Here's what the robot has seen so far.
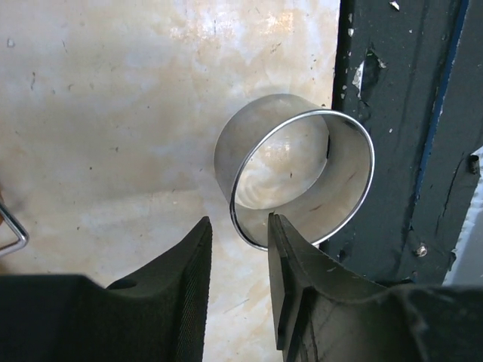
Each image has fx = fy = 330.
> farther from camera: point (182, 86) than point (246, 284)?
No
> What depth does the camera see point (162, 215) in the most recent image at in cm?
Approximately 17 cm
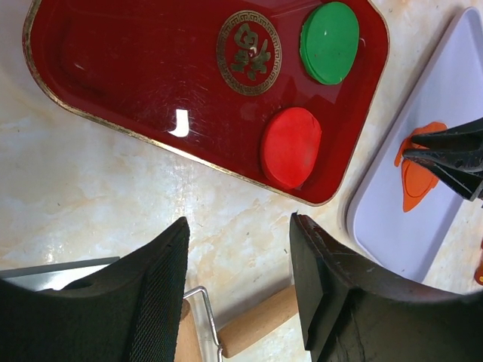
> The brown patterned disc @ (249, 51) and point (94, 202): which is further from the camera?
The brown patterned disc @ (249, 51)
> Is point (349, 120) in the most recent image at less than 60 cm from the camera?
Yes
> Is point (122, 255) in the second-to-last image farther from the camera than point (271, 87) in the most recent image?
No
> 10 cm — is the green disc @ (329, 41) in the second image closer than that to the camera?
No
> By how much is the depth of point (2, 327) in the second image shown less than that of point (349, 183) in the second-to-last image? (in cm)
13 cm
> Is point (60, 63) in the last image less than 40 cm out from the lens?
Yes
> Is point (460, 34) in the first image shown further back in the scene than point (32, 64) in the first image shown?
Yes
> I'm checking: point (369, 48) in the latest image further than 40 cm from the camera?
No
